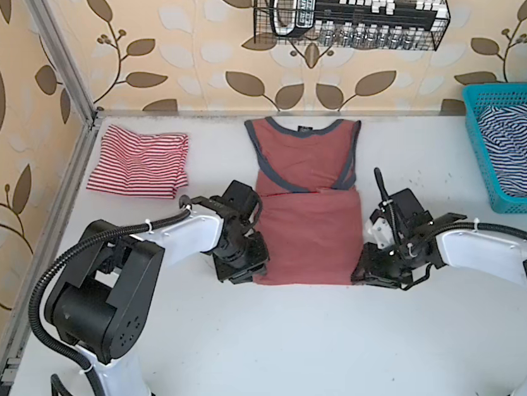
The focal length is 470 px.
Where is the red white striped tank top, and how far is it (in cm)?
(129, 162), 111.2 cm
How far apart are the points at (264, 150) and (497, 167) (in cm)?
55.0
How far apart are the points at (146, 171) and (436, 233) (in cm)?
68.4
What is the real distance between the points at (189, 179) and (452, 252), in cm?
64.6
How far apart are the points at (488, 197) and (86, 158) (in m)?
0.965
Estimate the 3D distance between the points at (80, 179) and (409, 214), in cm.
77.6
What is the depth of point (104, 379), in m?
0.554
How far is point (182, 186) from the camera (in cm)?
107.7
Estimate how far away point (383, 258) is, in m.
0.835
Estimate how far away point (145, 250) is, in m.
0.514
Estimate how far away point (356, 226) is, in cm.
99.6
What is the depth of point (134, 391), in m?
0.624
